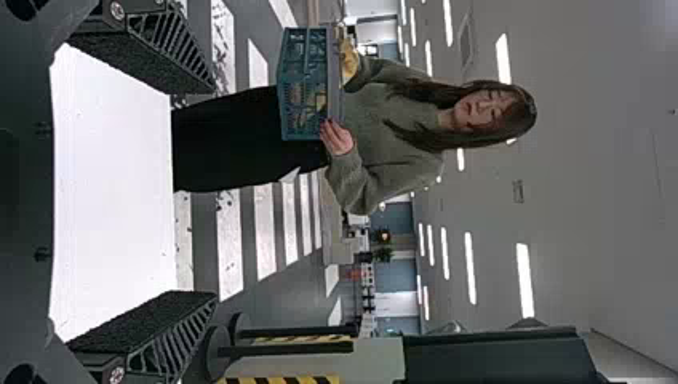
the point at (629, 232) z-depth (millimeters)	2230
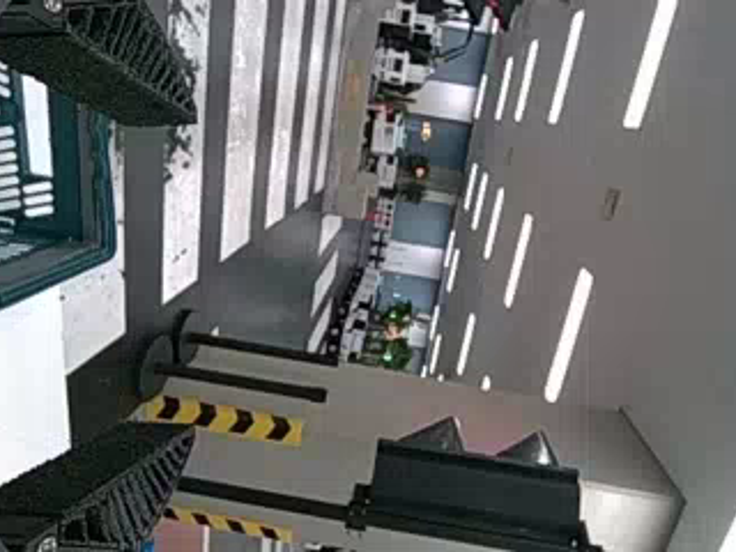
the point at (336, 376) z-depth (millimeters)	3070
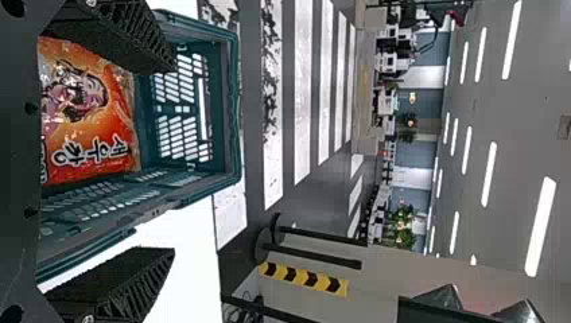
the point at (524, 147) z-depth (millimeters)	4060
